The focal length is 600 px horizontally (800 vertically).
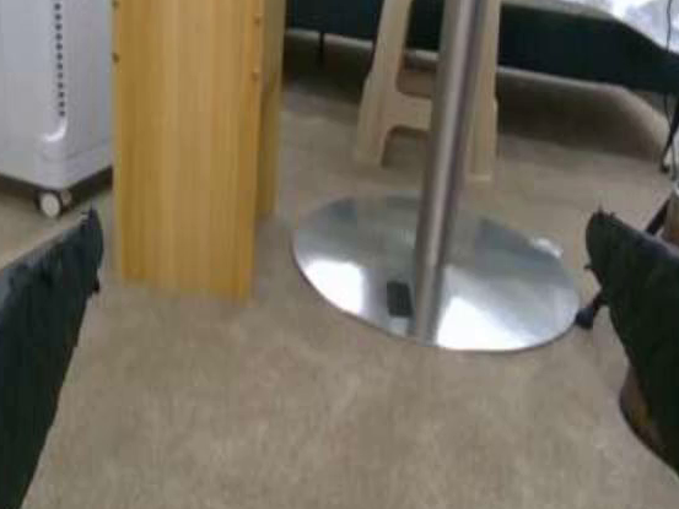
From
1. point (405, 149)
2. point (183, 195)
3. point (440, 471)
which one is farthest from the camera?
point (405, 149)

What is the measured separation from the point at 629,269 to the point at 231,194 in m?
0.861

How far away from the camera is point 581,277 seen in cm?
121.9

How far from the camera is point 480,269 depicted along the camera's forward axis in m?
1.162

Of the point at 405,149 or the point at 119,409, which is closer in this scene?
the point at 119,409

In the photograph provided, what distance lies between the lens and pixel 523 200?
154.1 cm

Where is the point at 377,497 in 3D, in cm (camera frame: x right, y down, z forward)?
(4.0, 20.6, 68.9)

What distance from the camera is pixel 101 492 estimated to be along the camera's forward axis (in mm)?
642

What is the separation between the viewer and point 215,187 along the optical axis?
3.063ft

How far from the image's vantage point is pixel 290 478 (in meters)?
0.696

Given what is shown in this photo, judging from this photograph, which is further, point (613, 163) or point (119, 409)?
point (613, 163)

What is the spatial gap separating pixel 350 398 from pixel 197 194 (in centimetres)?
34.6

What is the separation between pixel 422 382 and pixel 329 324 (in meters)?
0.172

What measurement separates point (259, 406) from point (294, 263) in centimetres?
36.4

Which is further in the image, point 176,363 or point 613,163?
point 613,163

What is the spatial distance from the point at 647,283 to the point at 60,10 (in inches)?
45.04

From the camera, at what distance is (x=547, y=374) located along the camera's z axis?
92.4 cm

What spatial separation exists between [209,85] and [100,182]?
0.541m

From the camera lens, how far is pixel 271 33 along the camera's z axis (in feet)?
3.209

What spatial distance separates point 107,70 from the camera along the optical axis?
119.8 centimetres

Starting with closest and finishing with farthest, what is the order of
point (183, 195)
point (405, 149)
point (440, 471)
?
point (440, 471), point (183, 195), point (405, 149)

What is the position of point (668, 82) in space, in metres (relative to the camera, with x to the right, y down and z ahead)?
(0.957, -0.380, 1.808)

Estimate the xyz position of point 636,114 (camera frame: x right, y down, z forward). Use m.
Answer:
(1.181, -0.424, 2.469)
